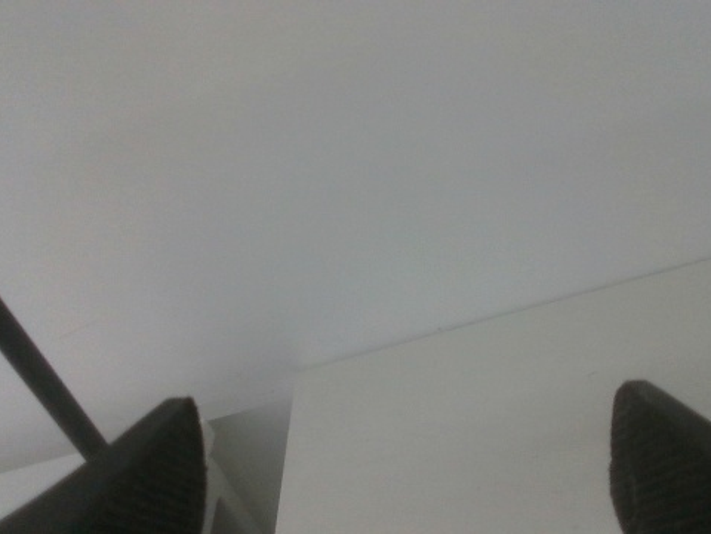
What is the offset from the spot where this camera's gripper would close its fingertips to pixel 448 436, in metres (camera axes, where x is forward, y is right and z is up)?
(0.457, 0.069, -0.115)

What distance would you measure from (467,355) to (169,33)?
15.41 inches

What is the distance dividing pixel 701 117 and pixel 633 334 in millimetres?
203

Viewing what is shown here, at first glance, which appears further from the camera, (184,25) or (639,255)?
(639,255)

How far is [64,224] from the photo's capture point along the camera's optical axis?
2.065 ft

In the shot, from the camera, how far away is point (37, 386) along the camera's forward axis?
1.526 feet

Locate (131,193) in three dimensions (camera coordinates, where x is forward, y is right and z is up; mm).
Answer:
(615, -200, 66)

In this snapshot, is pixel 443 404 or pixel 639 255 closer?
pixel 443 404

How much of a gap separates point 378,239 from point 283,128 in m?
0.138

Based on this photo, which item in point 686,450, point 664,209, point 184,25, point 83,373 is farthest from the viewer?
point 83,373

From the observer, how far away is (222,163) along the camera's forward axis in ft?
1.972

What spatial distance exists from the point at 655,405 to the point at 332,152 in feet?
1.687

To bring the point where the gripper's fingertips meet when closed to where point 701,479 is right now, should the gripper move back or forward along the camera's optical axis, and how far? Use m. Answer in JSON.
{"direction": "back", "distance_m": 0.032}

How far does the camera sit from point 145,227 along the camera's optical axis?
0.632 metres

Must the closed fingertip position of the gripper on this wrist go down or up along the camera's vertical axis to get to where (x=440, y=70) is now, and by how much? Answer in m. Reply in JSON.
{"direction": "up", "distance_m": 0.196}

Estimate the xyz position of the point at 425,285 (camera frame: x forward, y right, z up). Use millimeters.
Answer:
(668, 70, -19)

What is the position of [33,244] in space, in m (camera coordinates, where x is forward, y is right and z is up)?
(0.639, -0.296, 0.021)

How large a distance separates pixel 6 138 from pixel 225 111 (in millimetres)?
187

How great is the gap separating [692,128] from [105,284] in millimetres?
565

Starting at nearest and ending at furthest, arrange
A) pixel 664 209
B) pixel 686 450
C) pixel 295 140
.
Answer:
pixel 686 450 < pixel 295 140 < pixel 664 209

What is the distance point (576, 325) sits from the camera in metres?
0.639

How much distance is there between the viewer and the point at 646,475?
10.3 centimetres

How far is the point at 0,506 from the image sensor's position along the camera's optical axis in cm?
72.0

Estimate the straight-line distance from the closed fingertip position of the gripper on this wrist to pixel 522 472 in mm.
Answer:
437

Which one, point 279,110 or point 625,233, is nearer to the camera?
point 279,110

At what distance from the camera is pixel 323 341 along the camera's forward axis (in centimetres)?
70.1

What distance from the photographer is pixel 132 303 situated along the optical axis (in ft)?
2.210
